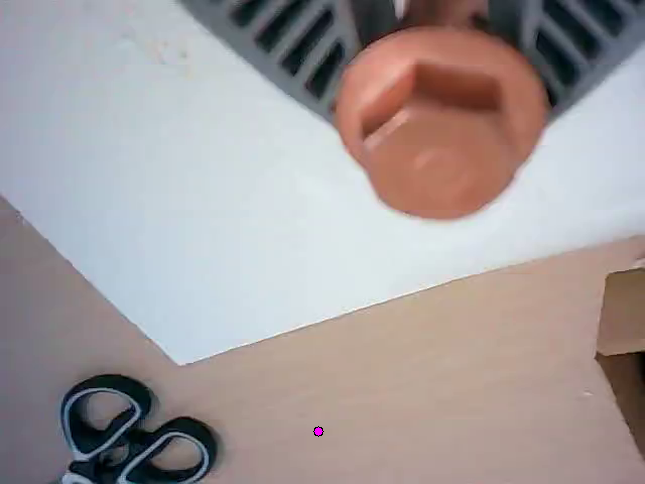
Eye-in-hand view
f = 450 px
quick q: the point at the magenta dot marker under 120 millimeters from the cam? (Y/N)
N

